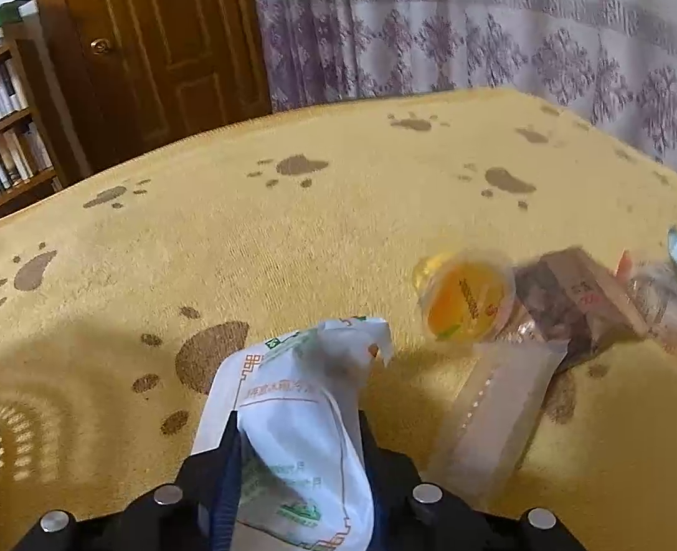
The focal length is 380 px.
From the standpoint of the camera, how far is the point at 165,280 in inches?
7.93

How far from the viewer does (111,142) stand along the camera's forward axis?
1.289 metres

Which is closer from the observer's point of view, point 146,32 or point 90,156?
point 146,32

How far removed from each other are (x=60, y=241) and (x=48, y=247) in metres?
0.010

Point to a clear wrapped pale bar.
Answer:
[497,410]

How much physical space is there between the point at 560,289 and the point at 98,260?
26.9 centimetres

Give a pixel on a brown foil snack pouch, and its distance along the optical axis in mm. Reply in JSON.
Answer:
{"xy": [573, 305], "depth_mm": 150}

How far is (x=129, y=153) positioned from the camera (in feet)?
4.431

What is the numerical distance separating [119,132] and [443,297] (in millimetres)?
1571

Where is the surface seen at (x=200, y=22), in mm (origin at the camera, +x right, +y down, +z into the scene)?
(-493, -1013, 1193)

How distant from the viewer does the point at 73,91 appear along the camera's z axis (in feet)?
3.579

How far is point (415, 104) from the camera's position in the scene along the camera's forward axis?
0.433 meters

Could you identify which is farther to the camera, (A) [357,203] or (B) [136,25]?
(B) [136,25]

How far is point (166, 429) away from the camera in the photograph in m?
0.133

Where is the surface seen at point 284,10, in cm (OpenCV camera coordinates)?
(-14.5, -88.3, 103.8)

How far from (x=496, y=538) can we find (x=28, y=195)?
1.665 metres

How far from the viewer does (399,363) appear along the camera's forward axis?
15.5 cm

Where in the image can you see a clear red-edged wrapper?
(672, 310)

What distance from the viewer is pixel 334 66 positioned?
1.124 meters

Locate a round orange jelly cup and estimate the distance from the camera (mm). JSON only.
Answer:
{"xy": [466, 297], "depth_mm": 146}
